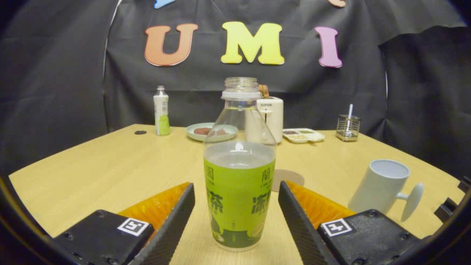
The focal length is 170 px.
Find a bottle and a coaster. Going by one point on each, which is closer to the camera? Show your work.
Bottle: at (241, 143), depth ≈ 10.9 cm
Coaster: at (281, 174), depth ≈ 33.8 cm
Compare the depths: 10.9 < 33.8
Closer: bottle
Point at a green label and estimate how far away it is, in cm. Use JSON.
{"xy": [238, 186], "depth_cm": 10.3}
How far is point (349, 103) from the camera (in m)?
0.842
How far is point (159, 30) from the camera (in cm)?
76.6
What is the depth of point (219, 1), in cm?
78.6
